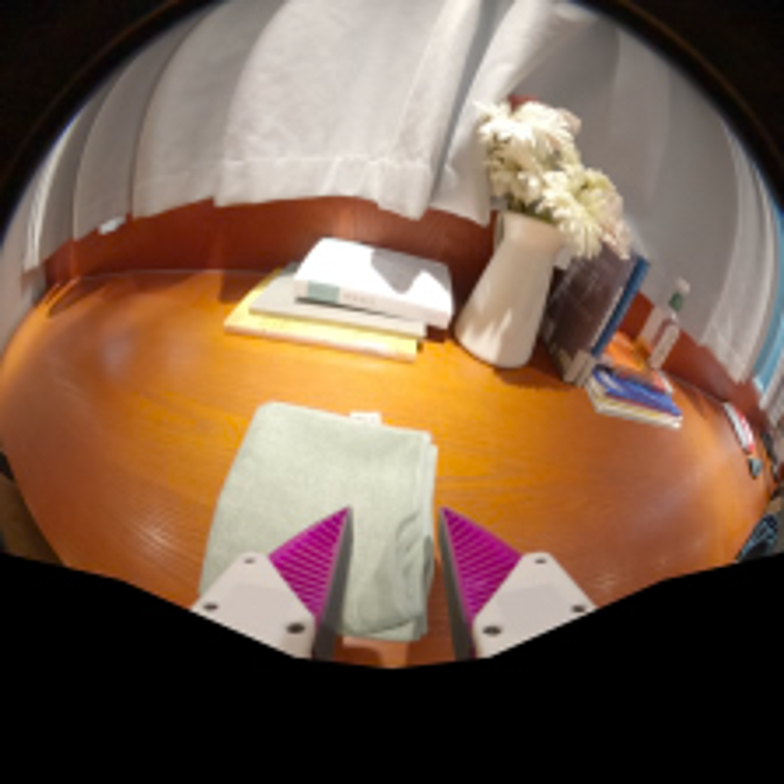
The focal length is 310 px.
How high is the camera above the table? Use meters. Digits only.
0.247
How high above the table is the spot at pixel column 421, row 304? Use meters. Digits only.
0.059
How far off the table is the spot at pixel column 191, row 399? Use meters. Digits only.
0.000
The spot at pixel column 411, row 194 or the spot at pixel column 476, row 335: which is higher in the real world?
spot at pixel column 411, row 194
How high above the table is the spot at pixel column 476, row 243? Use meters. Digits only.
0.126
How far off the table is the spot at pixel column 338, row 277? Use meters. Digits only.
0.072
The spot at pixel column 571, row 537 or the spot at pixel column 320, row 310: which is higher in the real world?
spot at pixel column 320, row 310
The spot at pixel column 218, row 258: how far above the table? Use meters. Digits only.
0.028
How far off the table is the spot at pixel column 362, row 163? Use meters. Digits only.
0.230
